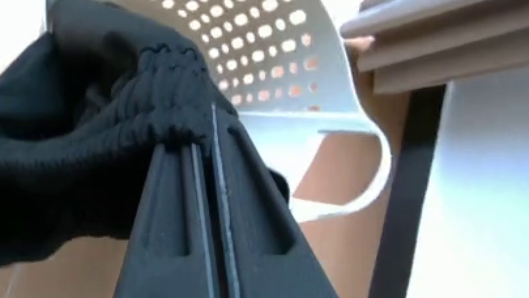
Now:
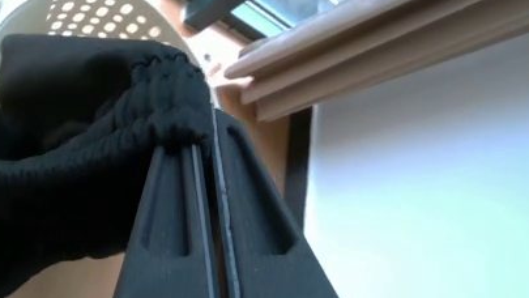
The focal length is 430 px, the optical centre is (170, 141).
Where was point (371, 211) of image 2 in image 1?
[522, 217]
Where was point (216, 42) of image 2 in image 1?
out of view
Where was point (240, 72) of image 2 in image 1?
[360, 31]
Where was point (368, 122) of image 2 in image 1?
[527, 101]
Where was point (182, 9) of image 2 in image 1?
out of view
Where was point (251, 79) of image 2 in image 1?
[373, 39]
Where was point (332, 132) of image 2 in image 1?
[463, 116]
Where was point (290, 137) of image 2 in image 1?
[408, 117]
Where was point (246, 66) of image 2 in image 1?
[365, 26]
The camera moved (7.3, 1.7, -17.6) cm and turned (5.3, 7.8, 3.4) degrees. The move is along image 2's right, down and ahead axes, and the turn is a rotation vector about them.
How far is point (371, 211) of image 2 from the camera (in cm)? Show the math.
In image 1: (522, 217)
Lens distortion: small
Corrected for the turn = (522, 217) rotated by (-5.3, -7.8, -3.4) degrees = (443, 232)
Disparity in x = 443 - 371 = 72 px
Pixels from centre = 443 - 170 = 273 px
Depth = (focal length * move right - pixels from centre * move ahead) / disparity = (430 * 7.3 - 273 * (-17.6)) / 72 = (3139 - (-4804.8)) / 72 = 7943.8 / 72 = 110.3 cm
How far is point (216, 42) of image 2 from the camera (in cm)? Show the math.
In image 1: out of view, so can't triangulate
Estimated depth ≈ 110.7 cm
